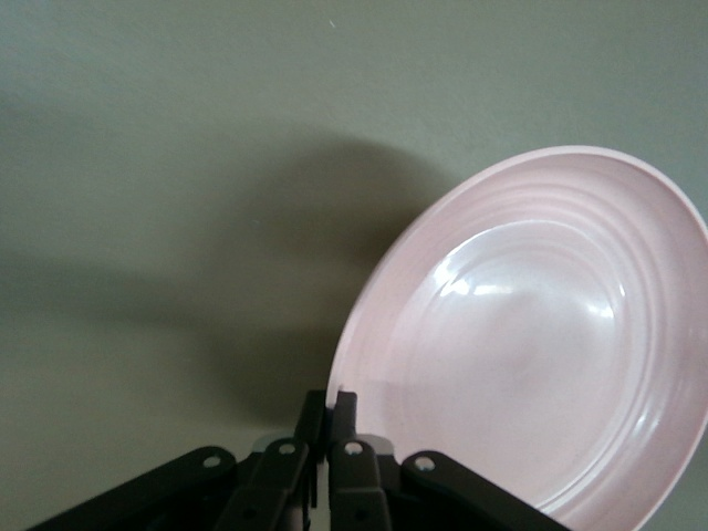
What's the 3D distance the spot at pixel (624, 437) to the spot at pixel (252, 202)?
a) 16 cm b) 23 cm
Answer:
b)
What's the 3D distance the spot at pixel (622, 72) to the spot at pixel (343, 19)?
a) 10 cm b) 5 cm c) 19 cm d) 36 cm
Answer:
c)
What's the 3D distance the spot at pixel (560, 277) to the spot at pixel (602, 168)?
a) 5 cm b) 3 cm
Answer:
a)
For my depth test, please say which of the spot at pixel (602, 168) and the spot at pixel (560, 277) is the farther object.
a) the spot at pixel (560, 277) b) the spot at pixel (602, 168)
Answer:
a)
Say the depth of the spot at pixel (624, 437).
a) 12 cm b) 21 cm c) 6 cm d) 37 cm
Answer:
b)
